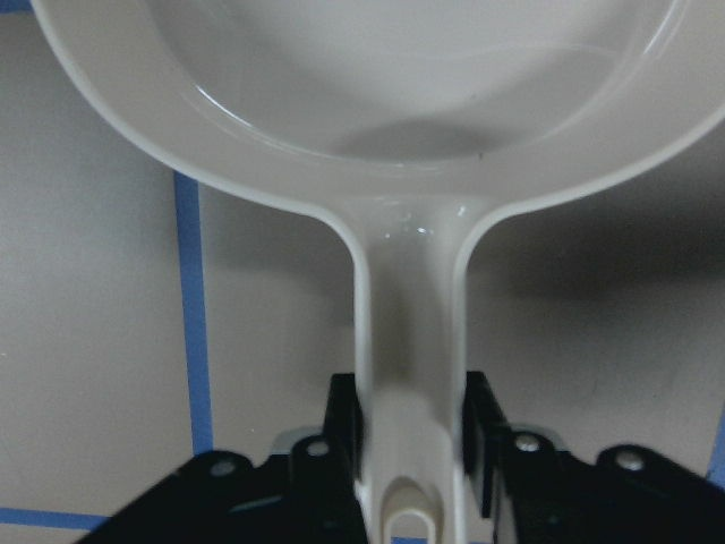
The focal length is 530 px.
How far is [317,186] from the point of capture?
6.43 inches

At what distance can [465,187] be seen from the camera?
6.56 inches

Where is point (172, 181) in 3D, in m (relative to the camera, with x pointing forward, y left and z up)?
(0.212, 0.079, 0.035)

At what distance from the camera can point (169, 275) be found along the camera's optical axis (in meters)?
0.222

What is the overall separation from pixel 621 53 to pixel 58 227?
22.6 cm

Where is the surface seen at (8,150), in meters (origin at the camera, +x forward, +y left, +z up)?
(0.211, 0.146, 0.048)

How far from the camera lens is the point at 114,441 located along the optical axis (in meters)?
0.246

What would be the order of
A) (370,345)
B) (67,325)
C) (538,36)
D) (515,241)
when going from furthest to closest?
(67,325)
(515,241)
(538,36)
(370,345)

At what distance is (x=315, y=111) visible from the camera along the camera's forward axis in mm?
187

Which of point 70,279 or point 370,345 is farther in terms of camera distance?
point 70,279

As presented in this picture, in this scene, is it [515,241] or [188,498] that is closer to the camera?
[188,498]

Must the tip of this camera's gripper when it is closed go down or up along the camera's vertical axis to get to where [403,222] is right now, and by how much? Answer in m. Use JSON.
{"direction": "up", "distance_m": 0.053}

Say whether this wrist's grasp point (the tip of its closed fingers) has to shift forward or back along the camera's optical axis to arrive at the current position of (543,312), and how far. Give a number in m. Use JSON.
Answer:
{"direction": "forward", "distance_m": 0.058}

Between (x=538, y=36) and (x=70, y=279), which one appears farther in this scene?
(x=70, y=279)

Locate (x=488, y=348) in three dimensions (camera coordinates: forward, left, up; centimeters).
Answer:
(22.3, -4.9, -3.3)

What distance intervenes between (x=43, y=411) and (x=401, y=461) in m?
0.184

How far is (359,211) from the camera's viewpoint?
154 millimetres

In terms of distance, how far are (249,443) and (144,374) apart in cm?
5.6

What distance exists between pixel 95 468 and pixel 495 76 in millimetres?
246

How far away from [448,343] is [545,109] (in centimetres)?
9.4

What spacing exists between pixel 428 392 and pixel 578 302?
94 millimetres

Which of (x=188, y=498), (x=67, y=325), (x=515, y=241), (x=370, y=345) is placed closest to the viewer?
(x=188, y=498)

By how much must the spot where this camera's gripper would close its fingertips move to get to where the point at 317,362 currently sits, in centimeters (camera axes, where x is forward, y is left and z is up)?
(7.0, 3.5, -0.1)

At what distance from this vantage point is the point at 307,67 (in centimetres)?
18.3

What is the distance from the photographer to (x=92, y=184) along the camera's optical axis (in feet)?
0.699

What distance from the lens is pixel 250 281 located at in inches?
8.70

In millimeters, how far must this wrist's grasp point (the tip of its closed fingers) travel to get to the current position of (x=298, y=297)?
80
